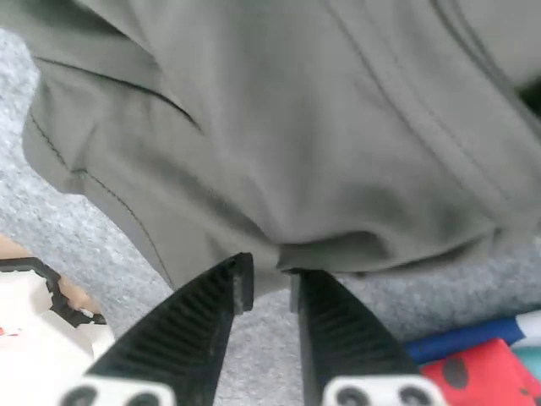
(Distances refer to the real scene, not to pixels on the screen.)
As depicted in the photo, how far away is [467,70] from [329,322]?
7.6 cm

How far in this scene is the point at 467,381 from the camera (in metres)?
0.125

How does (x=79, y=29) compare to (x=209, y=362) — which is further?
(x=79, y=29)

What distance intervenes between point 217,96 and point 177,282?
0.278 feet

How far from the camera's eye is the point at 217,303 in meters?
0.106

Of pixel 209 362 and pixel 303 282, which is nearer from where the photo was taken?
pixel 209 362

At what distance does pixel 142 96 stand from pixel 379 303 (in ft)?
0.401

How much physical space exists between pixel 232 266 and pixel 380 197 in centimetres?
5.3

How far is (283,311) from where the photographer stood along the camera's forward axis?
18.4 centimetres

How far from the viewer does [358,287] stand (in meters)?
0.160

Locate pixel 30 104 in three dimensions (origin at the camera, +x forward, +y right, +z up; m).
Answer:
(0.152, -0.099, 0.040)

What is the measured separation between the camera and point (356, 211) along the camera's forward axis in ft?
0.404

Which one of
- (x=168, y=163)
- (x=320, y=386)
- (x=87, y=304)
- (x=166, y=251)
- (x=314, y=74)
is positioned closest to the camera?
(x=320, y=386)

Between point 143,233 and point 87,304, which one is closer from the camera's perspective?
point 143,233

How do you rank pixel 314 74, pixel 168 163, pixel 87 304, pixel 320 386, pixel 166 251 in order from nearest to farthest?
pixel 320 386 < pixel 314 74 < pixel 168 163 < pixel 166 251 < pixel 87 304

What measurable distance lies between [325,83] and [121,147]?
7.2 centimetres

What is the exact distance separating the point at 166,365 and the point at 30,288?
7.28 inches

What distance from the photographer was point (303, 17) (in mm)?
101

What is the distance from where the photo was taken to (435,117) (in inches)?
4.07

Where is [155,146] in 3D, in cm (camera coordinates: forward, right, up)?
(13.1, -4.2, 2.0)

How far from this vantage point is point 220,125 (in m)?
0.117

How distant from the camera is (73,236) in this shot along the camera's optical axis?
0.194 m

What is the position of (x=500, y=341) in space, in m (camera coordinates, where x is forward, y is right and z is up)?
(0.123, 0.072, -0.044)
